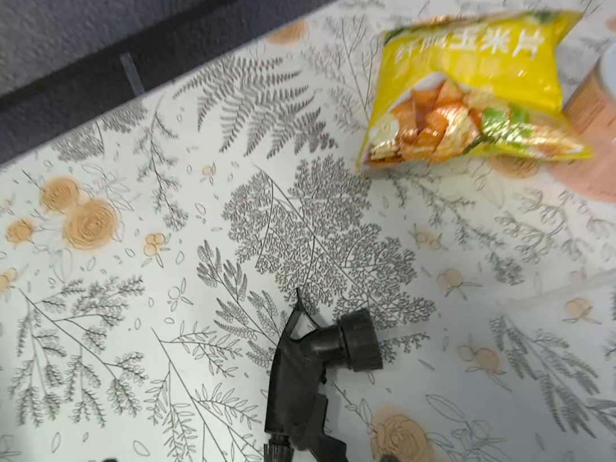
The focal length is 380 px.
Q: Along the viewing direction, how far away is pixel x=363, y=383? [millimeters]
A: 218 millimeters.
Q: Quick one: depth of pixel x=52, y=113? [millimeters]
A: 334 millimeters.
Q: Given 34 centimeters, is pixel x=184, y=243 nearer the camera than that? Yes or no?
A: Yes.
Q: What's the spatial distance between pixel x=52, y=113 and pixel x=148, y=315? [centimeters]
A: 23.4 centimeters.
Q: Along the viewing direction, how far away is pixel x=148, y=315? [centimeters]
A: 22.8 centimeters.
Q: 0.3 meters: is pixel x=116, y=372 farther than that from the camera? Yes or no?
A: No.
